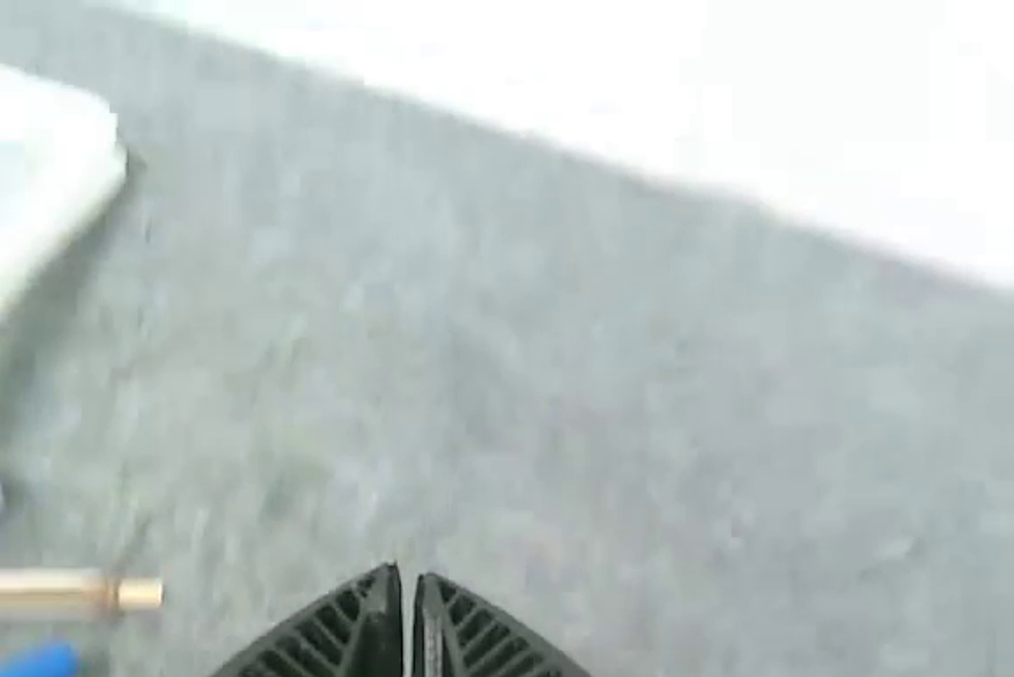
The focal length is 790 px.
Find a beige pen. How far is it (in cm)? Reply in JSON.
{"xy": [23, 594], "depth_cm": 21.8}
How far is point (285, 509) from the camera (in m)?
0.251
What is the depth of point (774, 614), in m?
0.264
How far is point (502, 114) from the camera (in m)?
0.424
